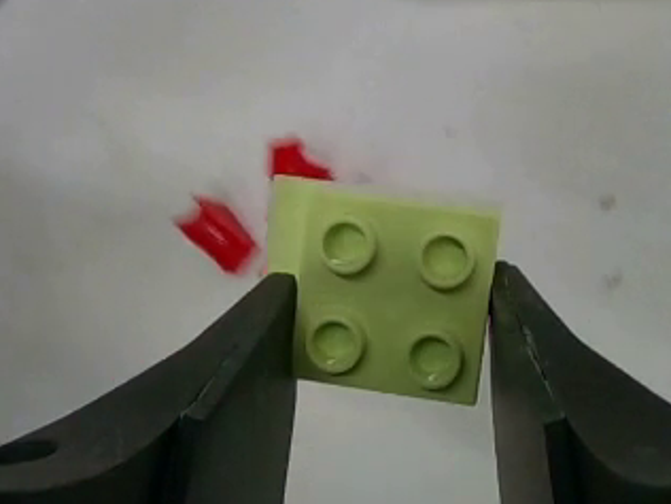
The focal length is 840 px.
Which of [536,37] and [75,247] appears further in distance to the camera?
[75,247]

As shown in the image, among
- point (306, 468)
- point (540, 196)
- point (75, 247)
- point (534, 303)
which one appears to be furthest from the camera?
point (75, 247)

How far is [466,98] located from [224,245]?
0.399 ft

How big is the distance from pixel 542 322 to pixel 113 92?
0.371 m

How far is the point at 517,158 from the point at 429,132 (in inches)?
1.56

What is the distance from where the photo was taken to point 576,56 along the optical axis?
0.959 ft

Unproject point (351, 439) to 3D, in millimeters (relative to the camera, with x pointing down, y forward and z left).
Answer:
(70, 326, -7)

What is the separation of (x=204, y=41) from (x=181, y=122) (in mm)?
41

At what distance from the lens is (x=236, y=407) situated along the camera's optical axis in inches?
3.84

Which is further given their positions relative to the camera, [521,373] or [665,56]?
[665,56]

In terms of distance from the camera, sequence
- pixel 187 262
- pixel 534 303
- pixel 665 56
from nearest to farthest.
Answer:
pixel 534 303
pixel 665 56
pixel 187 262

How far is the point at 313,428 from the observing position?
1.108 ft

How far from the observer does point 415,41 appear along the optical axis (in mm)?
335

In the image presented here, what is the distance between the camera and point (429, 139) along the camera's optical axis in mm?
324

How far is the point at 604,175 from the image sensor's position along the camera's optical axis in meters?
0.281

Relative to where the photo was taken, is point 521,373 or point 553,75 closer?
point 521,373

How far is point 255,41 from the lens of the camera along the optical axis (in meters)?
0.388

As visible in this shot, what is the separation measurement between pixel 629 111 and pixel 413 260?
17.6cm

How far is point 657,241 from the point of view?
0.267 m

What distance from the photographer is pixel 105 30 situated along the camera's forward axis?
0.454m

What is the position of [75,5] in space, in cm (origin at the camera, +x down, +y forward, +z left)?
(-13.8, 47.5, 14.5)

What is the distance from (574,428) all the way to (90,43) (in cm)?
43.3

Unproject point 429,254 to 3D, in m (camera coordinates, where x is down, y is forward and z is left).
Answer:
(0.000, 0.134, -0.015)
